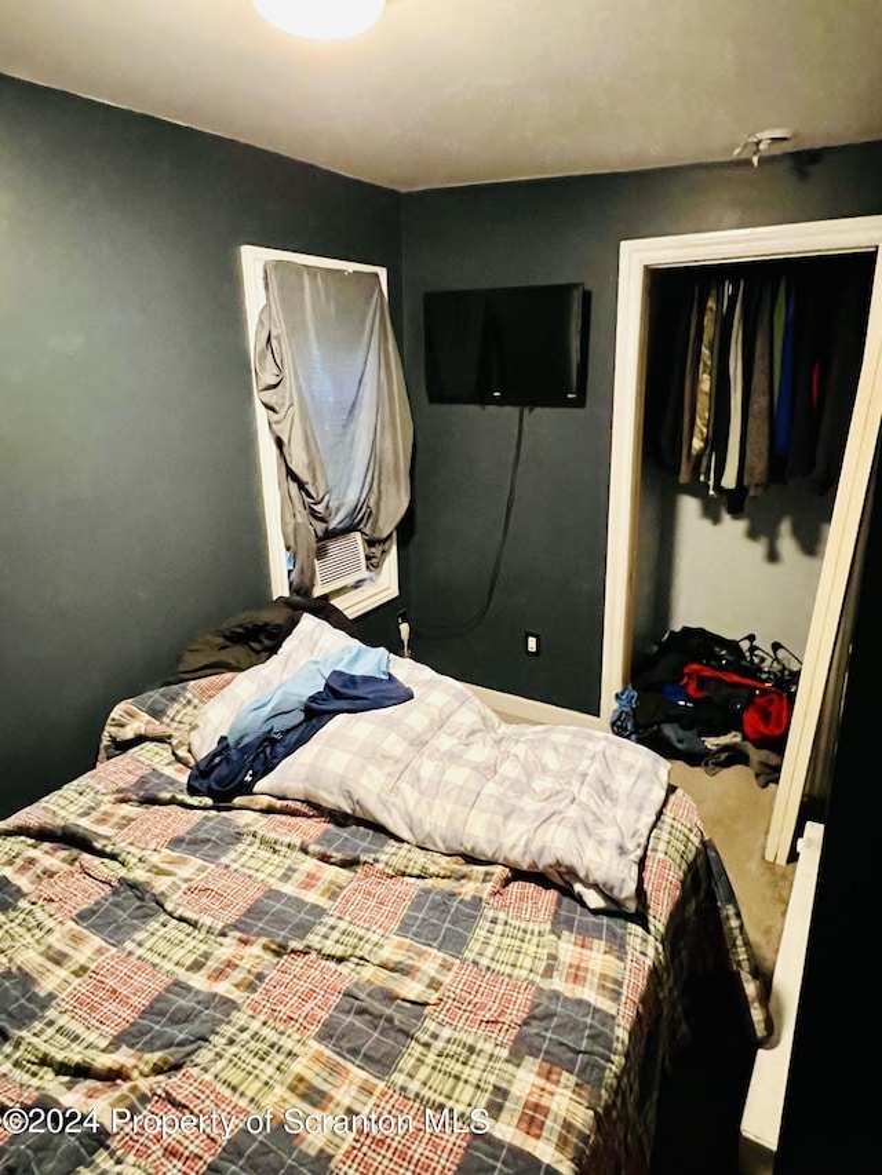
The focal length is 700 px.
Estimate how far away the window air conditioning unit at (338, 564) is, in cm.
316.4
